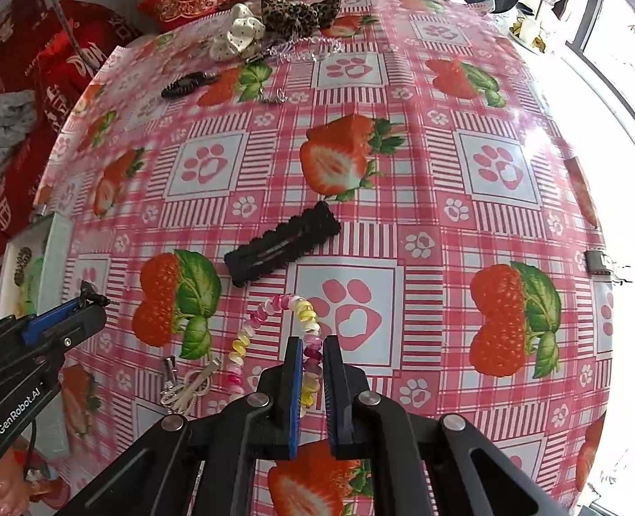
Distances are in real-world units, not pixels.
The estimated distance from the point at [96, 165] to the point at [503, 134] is 0.472 m.
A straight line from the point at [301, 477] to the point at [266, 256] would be 0.152 m long.
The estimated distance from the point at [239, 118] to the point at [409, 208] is 0.180 m.
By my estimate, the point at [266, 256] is 0.183 m from the camera.
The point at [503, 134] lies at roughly 0.196 m from the camera.
